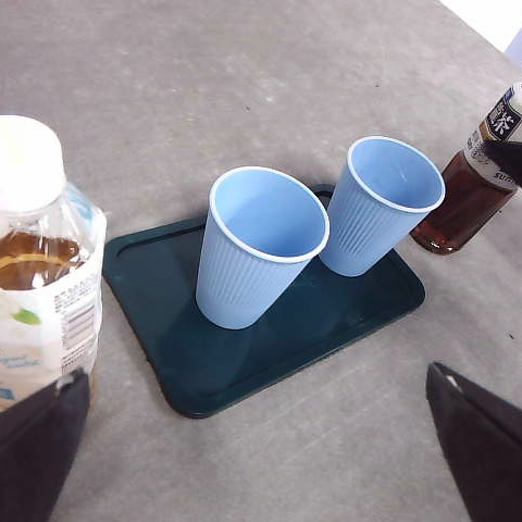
Should the camera swing right or left to carry the cap seen at (x=10, y=152) away from the centre of the view?
Answer:
right
Scanning this photo from bottom to top, which of the cap seen at (x=10, y=152) or the bottle seen at (x=15, y=238) do you reach last?
Answer:
the cap
If a crop mistakenly cut the cap seen at (x=10, y=152) out of the photo, which half was kept, right or left?
Answer:
right
If you had to point to where the bottle seen at (x=15, y=238) is, would you point left or right of centre?
Answer:
left
